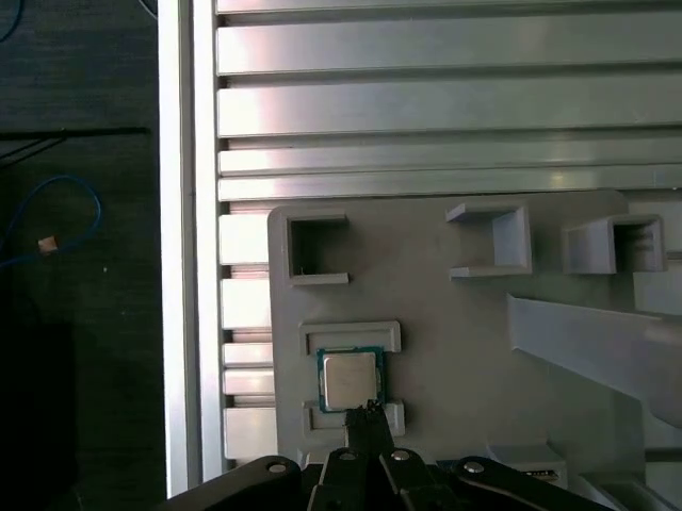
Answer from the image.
Tell me how far into the scene the cpu @ [348, 379] sits, measured from the camera. Give it in millimeters. Return JSON. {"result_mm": 237}
What is the distance between the camera and the grey tray @ [458, 352] (millimeters)? Return JSON. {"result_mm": 251}
Which is farther out, pixel [120, 409] or pixel [403, 478]? Return JSON. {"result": "pixel [120, 409]"}
Estimate depth: pixel [118, 48]. Give it in millimeters. Return JSON. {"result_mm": 1155}
Depth reading at pixel [568, 159] (millimeters)? Return JSON. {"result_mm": 259}
From where this photo was taken, how far away is pixel [285, 214] (millimeters)? Return JSON. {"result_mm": 216}
